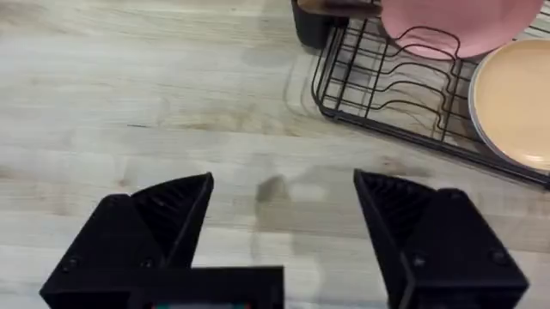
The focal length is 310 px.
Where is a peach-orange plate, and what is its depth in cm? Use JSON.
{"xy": [516, 102], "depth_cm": 42.2}
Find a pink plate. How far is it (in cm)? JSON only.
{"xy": [465, 25], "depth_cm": 41.4}
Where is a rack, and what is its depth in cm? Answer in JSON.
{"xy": [388, 94], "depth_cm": 46.1}
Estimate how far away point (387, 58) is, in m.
0.467
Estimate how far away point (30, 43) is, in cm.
48.7
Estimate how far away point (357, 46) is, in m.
0.471
